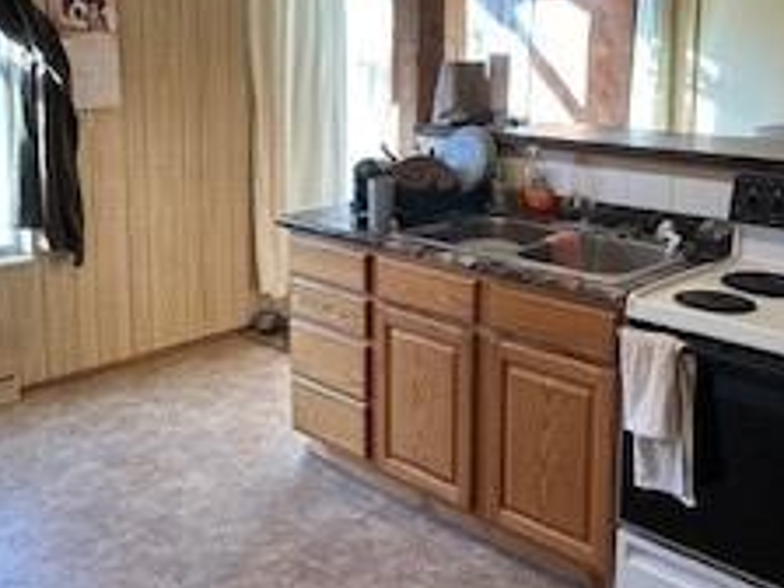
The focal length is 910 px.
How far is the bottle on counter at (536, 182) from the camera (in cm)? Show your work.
Edges: (527, 150), (547, 218)
Real size ≈ 24.8 cm
Size in pixels = √((547 − 527)² + (218 − 150)²) = 71 px
Depth = focal length × real size / size in pixels = 910 × 24.8 / 71 = 317.9 cm
